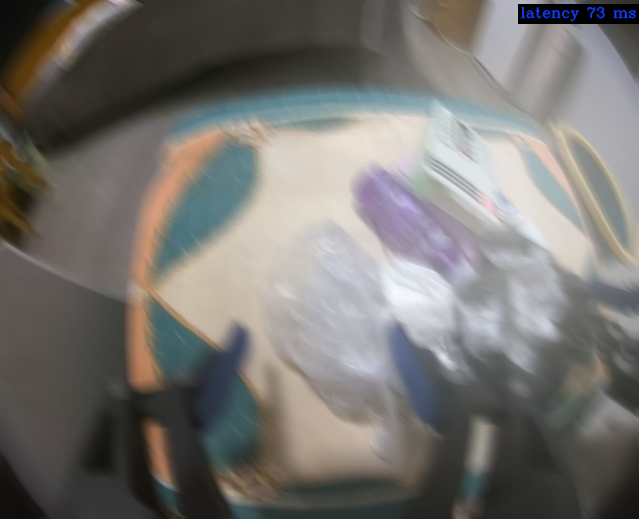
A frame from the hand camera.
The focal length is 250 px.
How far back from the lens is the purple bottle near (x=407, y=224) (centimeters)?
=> 15.2
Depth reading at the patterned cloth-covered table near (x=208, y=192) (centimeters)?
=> 19.1
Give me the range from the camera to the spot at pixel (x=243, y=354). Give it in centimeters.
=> 10.1
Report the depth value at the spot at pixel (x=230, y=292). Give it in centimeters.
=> 16.4
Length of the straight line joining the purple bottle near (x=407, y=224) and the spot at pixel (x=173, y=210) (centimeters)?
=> 19.0
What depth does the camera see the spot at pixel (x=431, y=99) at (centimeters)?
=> 21.9
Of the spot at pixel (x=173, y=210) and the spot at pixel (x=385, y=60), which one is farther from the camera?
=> spot at pixel (x=385, y=60)
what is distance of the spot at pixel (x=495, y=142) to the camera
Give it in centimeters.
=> 20.6
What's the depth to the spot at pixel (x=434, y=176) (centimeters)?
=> 13.4
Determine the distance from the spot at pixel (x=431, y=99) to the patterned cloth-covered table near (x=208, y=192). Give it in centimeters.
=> 26.4
